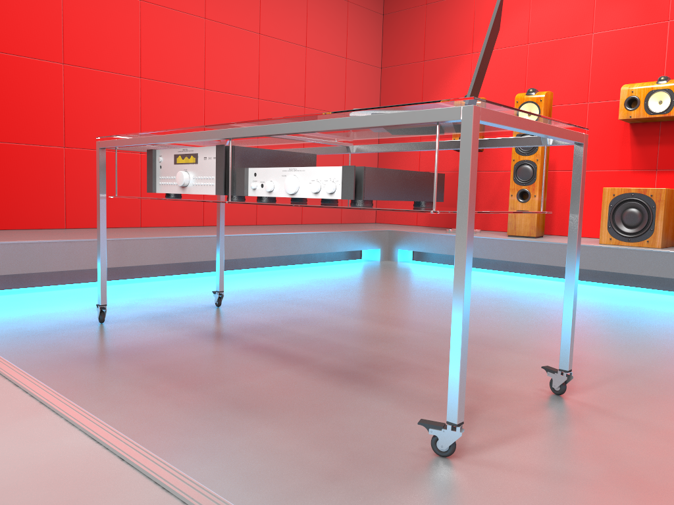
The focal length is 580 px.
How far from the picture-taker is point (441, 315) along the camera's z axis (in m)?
2.53

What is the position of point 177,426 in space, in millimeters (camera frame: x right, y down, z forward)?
(-343, 374, 1254)

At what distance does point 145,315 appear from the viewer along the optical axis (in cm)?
236

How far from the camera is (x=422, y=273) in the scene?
13.0 ft

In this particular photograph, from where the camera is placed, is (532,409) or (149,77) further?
(149,77)

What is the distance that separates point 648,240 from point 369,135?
2.56 meters

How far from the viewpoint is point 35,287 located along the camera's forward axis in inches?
116

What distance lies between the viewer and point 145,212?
400 cm

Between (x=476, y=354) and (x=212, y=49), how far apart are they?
3.28m

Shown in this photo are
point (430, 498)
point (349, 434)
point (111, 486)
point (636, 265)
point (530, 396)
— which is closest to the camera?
point (111, 486)

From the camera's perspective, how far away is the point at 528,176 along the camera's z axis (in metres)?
4.10

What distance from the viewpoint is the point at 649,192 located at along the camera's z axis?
351 centimetres

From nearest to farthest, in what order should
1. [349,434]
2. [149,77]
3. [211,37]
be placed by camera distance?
[349,434], [149,77], [211,37]

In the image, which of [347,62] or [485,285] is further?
[347,62]

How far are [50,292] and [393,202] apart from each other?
3471mm

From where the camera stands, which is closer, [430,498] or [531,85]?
[430,498]

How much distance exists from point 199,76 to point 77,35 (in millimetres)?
875

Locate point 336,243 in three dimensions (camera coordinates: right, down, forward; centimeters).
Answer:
(0, -6, 425)

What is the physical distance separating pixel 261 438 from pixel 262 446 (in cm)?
4

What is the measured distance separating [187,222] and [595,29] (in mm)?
3294

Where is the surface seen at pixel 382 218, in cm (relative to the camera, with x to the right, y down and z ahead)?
(44, -33, 573)

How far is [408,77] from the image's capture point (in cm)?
543

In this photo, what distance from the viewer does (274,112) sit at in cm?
474
